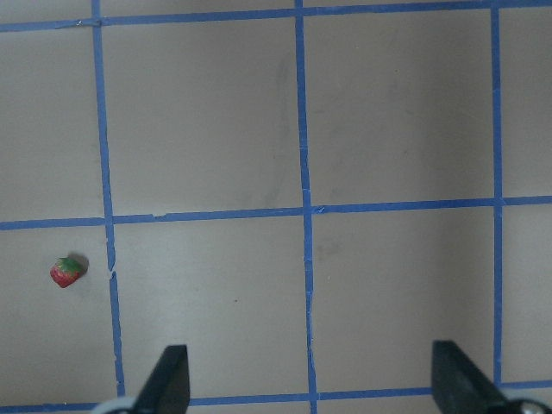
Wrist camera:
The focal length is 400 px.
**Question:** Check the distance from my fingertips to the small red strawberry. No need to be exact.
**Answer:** Approximately 0.40 metres.

